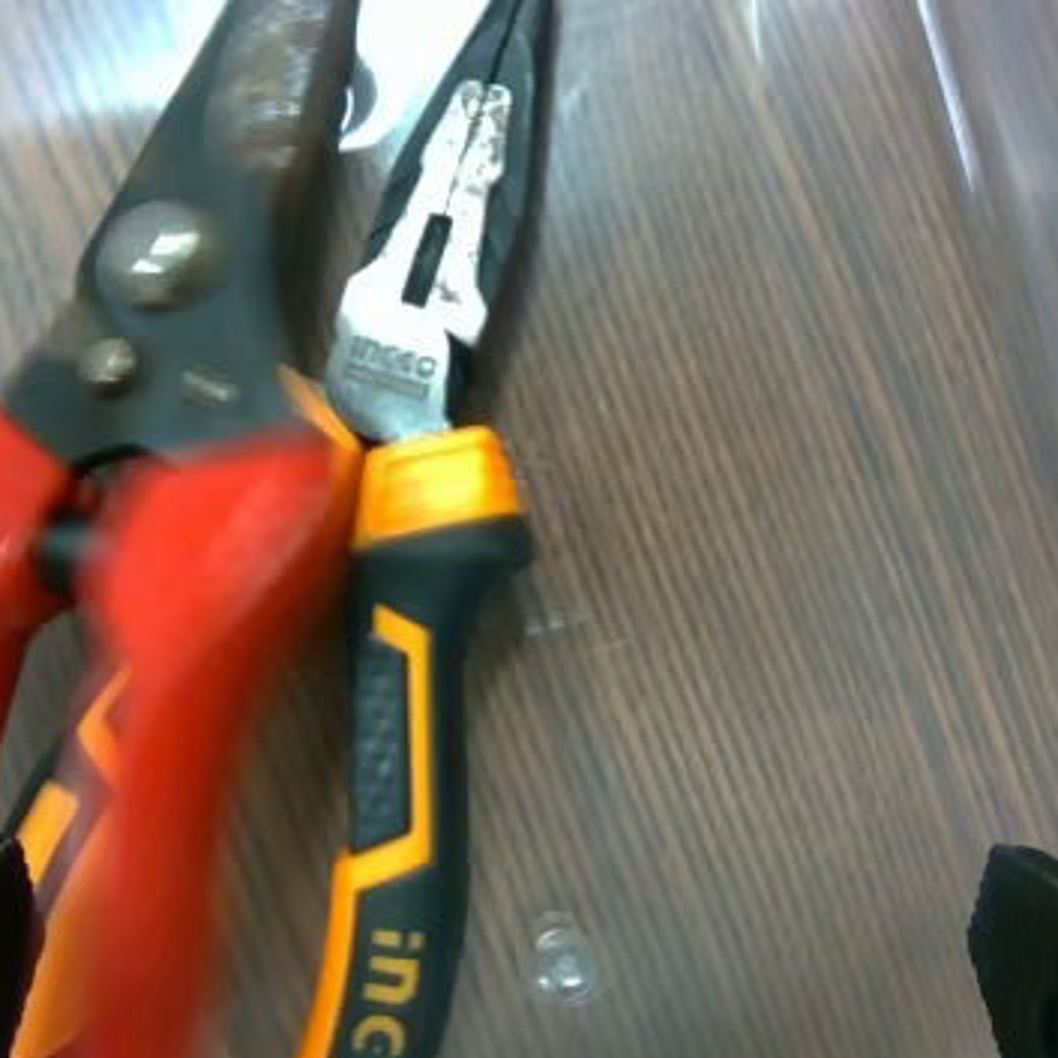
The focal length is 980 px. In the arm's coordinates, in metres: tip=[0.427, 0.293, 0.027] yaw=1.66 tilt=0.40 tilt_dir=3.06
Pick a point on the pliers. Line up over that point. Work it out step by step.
Pliers: at (166, 484)
Going straight down, the gripper lands at: (487, 785)
Gap right in the image ≈ -0.037 m
Gap up in the image ≈ 0.040 m
Image right, in the arm's axes = (cos(yaw), sin(yaw)) = (cos(1.66), sin(1.66)) = (-0.089, 0.996)
Image up, in the arm's axes = (-sin(yaw), cos(yaw)) = (-0.996, -0.089)
Move = gap right × image right + gap up × image up = -0.037 × (-0.089, 0.996) + 0.040 × (-0.996, -0.089) = (-0.037, -0.040) m
Goal = tip + move = (0.427, 0.293) + (-0.037, -0.040) = (0.390, 0.253) m
Distance to move = √((-0.037)² + (-0.040)²) = 0.054 m
Lined up already (within 0.02 m)? 0.054 ≥ 0.02, so no
